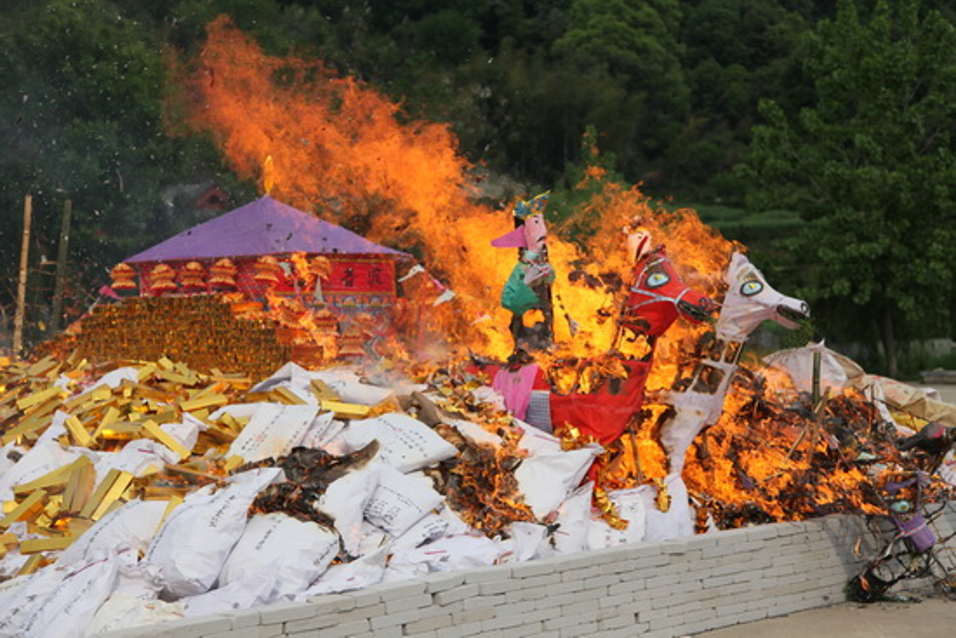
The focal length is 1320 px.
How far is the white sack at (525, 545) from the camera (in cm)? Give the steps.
Edge pixels: (501, 541), (549, 541)
Actual size ≈ 26.2 cm
Size in pixels = 549 − 501 = 48 px
Depth = focal length × actual size ÷ size in pixels = 1320 × 26.2 ÷ 48 = 720.5 cm
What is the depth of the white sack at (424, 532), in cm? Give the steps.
Edge pixels: (391, 548), (449, 521)
Actual size ≈ 33.0 cm
Size in pixels = √((449 − 391)² + (548 − 521)²) = 64 px
Depth = focal length × actual size ÷ size in pixels = 1320 × 33.0 ÷ 64 = 680.6 cm
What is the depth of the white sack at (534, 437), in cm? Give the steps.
Edge pixels: (515, 426), (561, 448)
Actual size ≈ 32.3 cm
Size in pixels = √((561 − 515)² + (448 − 426)²) = 51 px
Depth = focal length × actual size ÷ size in pixels = 1320 × 32.3 ÷ 51 = 836.0 cm
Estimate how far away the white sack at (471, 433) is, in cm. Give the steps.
Edge pixels: (448, 419), (499, 446)
Actual size ≈ 35.5 cm
Size in pixels = √((499 − 448)² + (446 − 419)²) = 58 px
Depth = focal length × actual size ÷ size in pixels = 1320 × 35.5 ÷ 58 = 807.9 cm
